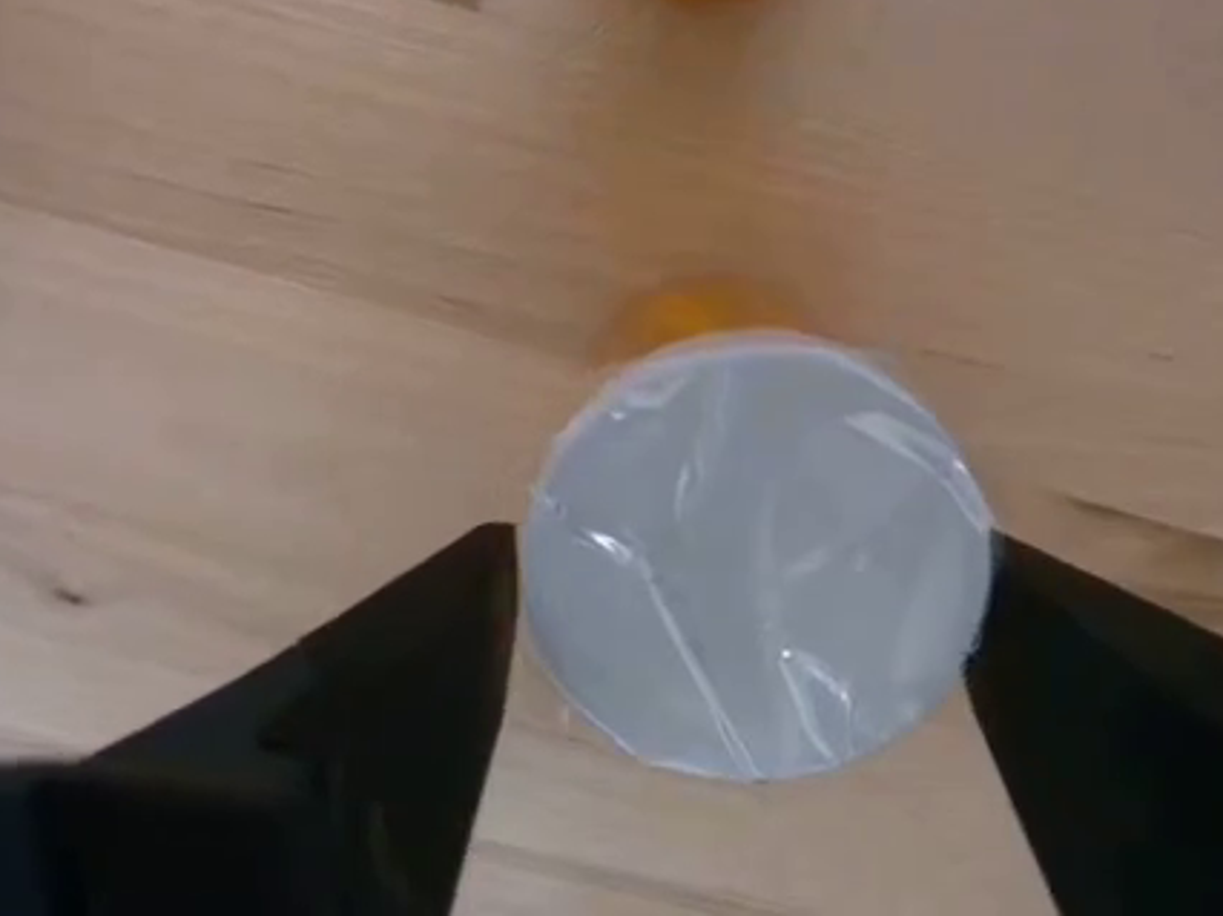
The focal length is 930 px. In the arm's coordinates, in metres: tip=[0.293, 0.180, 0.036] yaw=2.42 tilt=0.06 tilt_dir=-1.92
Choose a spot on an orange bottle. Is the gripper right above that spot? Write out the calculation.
Orange bottle: pixel (753, 587)
Going straight down, the gripper lands at: (740, 554)
Offset right in the image ≈ 0.000 m
Offset up in the image ≈ 0.006 m (measured in the arm's xy plane; from this camera angle, the point appears below the landing spot)
Image right, in the arm's axes = (cos(yaw), sin(yaw)) = (cos(2.42), sin(2.42)) = (-0.751, 0.661)
Image up, in the arm's axes = (-sin(yaw), cos(yaw)) = (-0.661, -0.751)
Move = offset right × image right + offset up × image up = 0.000 × (-0.751, 0.661) + 0.006 × (-0.661, -0.751) = (-0.004, -0.005) m
Target = tip + move = (0.293, 0.180) + (-0.004, -0.005) = (0.289, 0.175) m
Length of the move = √((-0.004)² + (-0.005)²) = 0.006 m
Lined up (within 0.02 m)? 0.006 < 0.02, so yes
